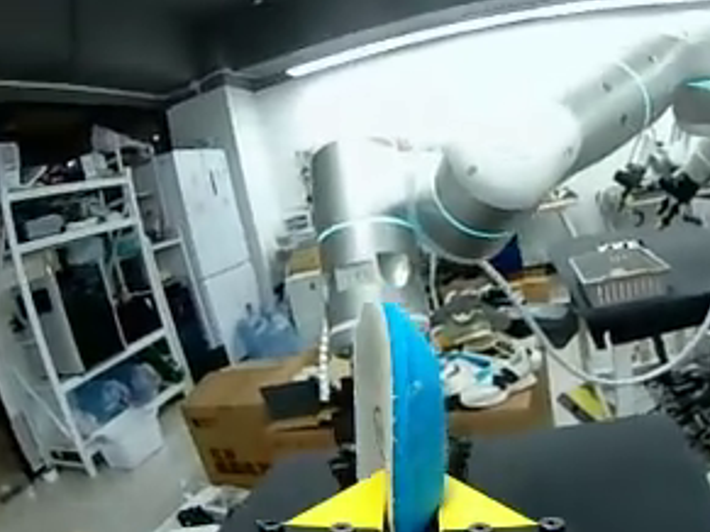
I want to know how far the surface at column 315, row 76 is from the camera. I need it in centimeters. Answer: Roughly 499.0 cm.
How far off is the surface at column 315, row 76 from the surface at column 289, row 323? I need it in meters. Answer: About 2.561 m, straight-line.
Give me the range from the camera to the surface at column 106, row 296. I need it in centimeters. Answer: Looks like 319.0 cm.
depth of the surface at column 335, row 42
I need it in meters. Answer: The depth is 4.465 m.
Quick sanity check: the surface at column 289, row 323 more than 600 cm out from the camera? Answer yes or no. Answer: no
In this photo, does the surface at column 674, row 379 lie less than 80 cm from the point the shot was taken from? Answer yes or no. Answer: no
